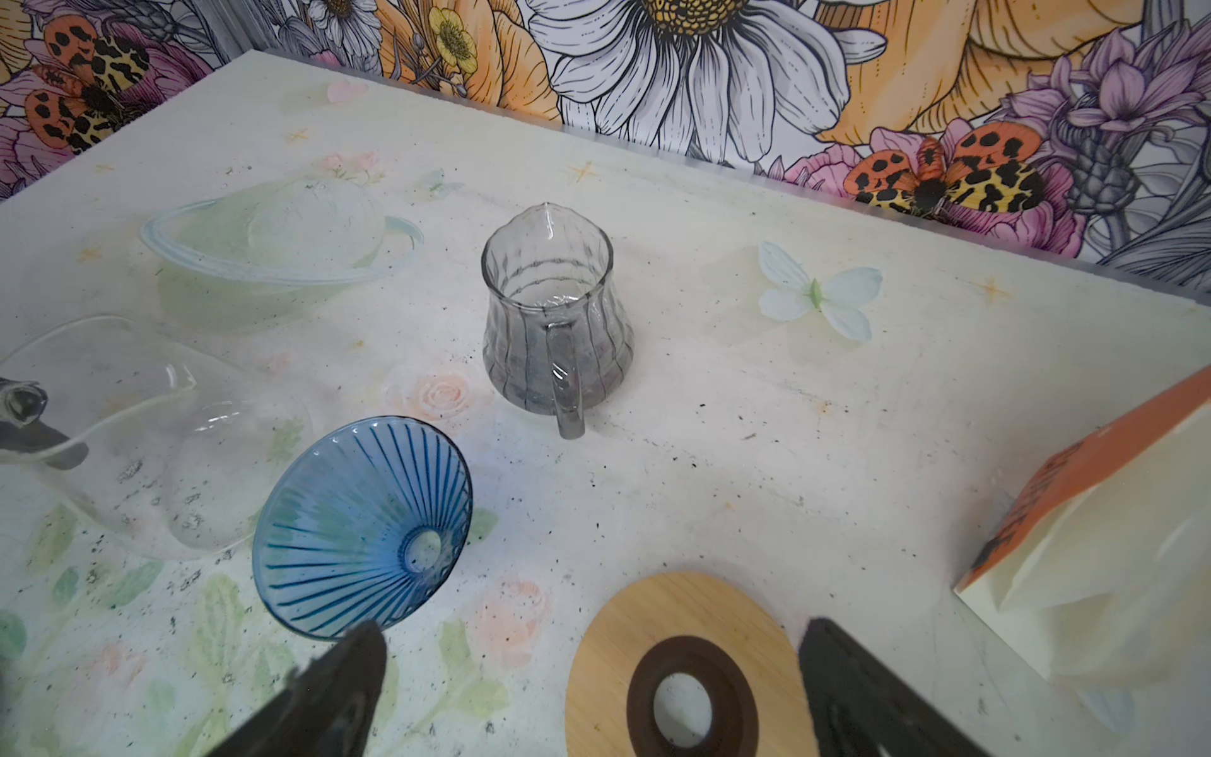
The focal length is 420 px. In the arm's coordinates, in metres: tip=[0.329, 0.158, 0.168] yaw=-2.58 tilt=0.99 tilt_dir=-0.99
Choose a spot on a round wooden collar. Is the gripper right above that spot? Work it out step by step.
Round wooden collar: pixel (678, 624)
Spot straight below the gripper: (597, 654)
Gap right in the picture ≈ 0.042 m
Gap up in the picture ≈ 0.012 m
Picture right, in the arm's axes = (cos(yaw), sin(yaw)) = (cos(-2.58), sin(-2.58)) = (-0.846, -0.533)
Picture up, in the arm's axes = (-sin(yaw), cos(yaw)) = (0.533, -0.846)
Move = gap right * picture right + gap up * picture up = 0.042 * (-0.846, -0.533) + 0.012 * (0.533, -0.846) = (-0.029, -0.033) m
New position = tip + move = (0.329, 0.158) + (-0.029, -0.033) = (0.300, 0.125) m
Length of the move = sqrt((-0.029)^2 + (-0.033)^2) = 0.044 m
Lined up (within 0.02 m)? 0.044 >= 0.02, so no
